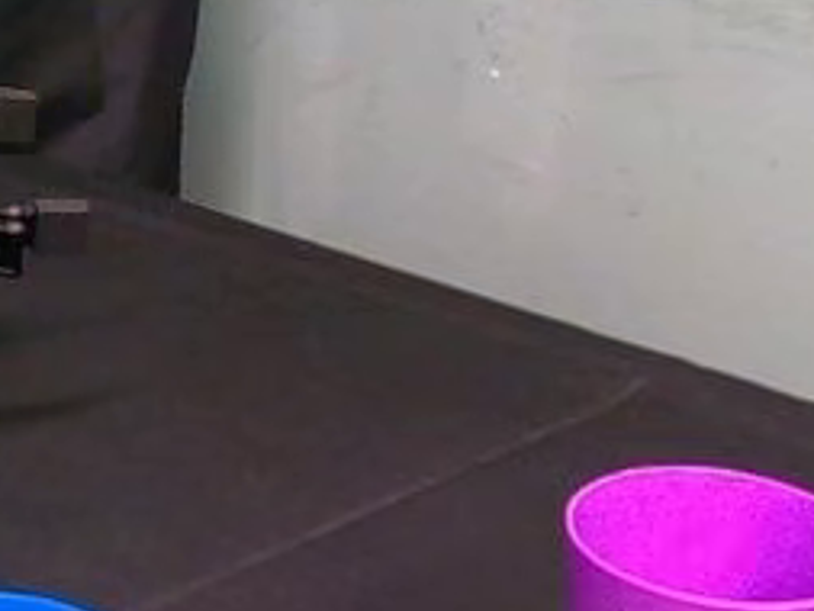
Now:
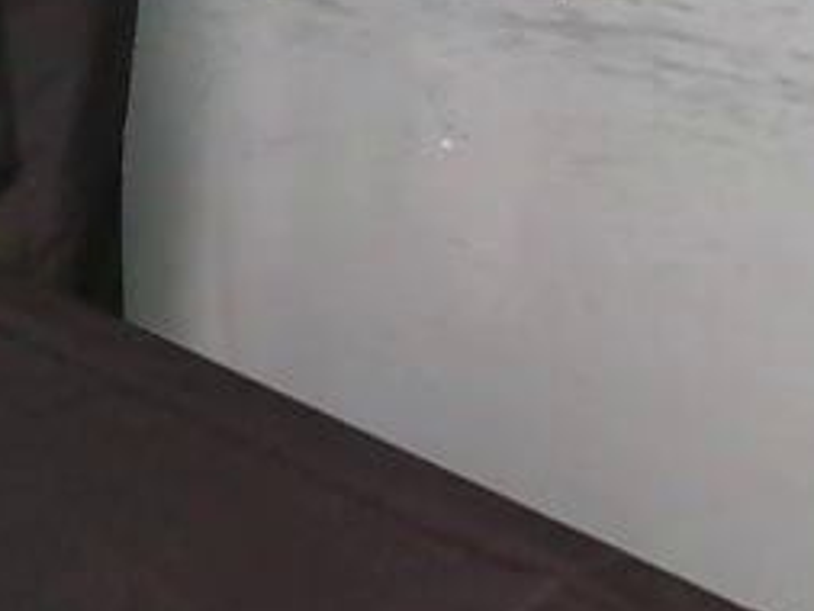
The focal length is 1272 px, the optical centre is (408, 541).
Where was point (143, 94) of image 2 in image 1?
[197, 46]
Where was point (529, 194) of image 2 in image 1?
[574, 113]
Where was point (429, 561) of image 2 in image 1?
[531, 367]
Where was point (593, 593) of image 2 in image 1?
[676, 389]
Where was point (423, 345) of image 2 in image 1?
[470, 264]
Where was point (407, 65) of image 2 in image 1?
[458, 1]
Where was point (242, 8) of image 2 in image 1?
out of view
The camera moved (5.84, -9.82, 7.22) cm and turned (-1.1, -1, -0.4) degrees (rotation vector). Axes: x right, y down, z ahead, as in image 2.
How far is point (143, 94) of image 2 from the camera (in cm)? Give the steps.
In image 1: (197, 46)
Lens distortion: small
Without the rotation = (197, 46) rotated by (1.1, 1, 0.4) degrees = (222, 18)
Disparity in x = 222 − 143 = 79 px
Pixels from centre = 222 − 408 = -186 px
Depth = (focal length × move right − pixels from centre × move ahead) ÷ disparity = (1272 × 5.84 − (-186) × 7.22) ÷ 79 = (7428.48 − (-1342.92)) ÷ 79 = 8771.4 ÷ 79 = 111.0 cm
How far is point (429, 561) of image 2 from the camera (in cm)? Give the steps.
In image 1: (531, 367)
Lens distortion: small
Without the rotation = (531, 367) rotated by (1.1, 1, 0.4) degrees = (555, 343)
Disparity in y = 343 − 561 = -218 px
Pixels from centre = 343 − 541 = -198 px
Depth = (focal length × move down − pixels from centre × move ahead) ÷ disparity = (1272 × (-9.82) − (-198) × 7.22) ÷ (-218) = (-12491.04 − (-1429.56)) ÷ (-218) = -11061.48 ÷ (-218) = 50.7 cm
